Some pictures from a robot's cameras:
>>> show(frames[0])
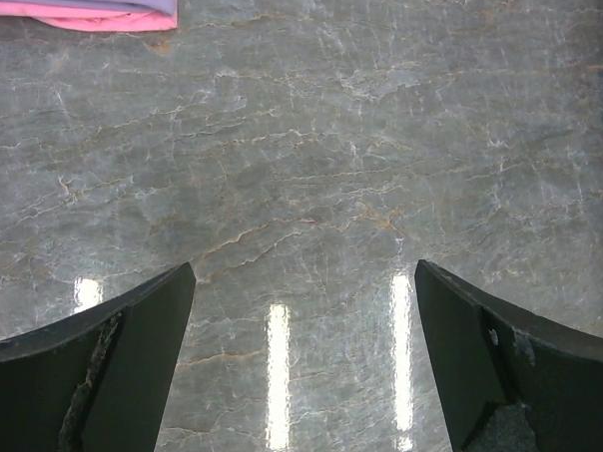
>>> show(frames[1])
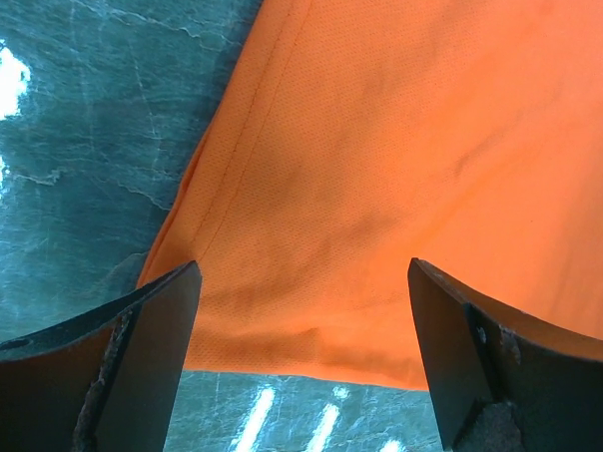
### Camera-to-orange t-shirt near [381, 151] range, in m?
0.180 m

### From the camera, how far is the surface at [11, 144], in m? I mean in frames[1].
0.119 m

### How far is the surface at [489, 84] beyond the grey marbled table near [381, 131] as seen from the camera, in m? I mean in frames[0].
0.062 m

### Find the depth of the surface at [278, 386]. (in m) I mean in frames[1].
0.204 m

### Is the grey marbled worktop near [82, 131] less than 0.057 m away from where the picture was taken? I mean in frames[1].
no

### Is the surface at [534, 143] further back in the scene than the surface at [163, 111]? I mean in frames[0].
yes

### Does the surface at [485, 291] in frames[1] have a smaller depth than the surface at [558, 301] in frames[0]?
yes

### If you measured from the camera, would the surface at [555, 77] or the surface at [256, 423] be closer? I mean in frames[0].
the surface at [256, 423]

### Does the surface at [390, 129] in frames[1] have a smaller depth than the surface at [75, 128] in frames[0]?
yes

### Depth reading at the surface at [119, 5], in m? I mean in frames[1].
0.119 m

